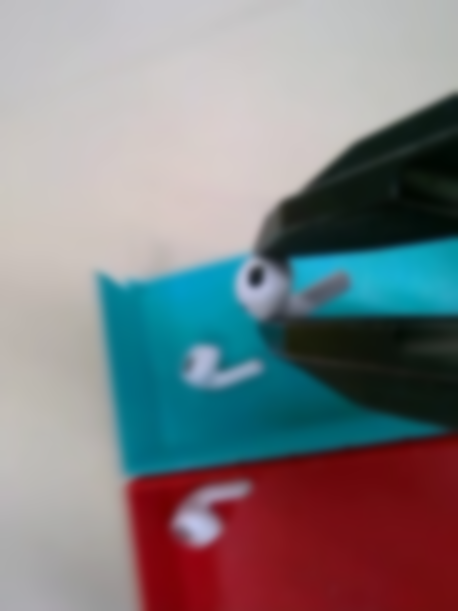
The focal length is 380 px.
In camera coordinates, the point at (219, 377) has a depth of 0.15 m.
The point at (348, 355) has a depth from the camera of 0.06 m.
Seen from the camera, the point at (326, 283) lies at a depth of 0.11 m.
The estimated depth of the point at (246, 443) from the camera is 0.15 m.
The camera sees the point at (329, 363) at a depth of 0.07 m.
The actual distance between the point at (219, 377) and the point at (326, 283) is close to 0.07 m.
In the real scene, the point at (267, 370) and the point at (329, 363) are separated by 0.10 m, point to point.
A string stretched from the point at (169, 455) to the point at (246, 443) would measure 0.03 m.
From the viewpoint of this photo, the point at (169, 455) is 0.16 m away.
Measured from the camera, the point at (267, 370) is 0.16 m away.
